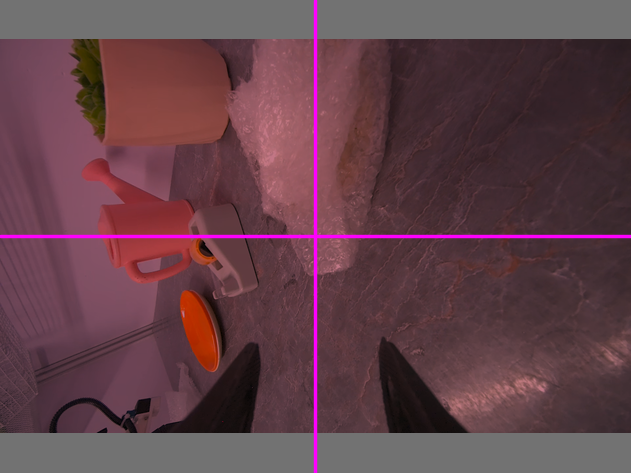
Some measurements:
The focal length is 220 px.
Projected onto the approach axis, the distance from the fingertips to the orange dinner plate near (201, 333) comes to twenty-five centimetres.
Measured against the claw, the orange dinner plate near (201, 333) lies left.
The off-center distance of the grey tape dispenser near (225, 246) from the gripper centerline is eleven centimetres left.
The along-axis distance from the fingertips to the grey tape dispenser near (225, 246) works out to eighteen centimetres.
